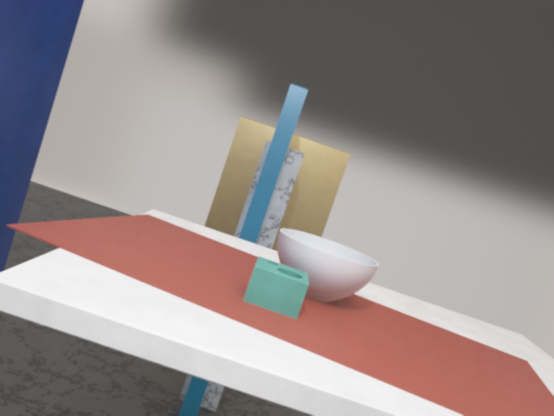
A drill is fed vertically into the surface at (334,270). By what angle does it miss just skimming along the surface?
~14 degrees
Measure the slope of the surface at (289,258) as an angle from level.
~68 degrees
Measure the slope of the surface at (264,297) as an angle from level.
~90 degrees
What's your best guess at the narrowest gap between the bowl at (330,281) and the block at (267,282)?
~19 millimeters
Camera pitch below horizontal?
~5 degrees
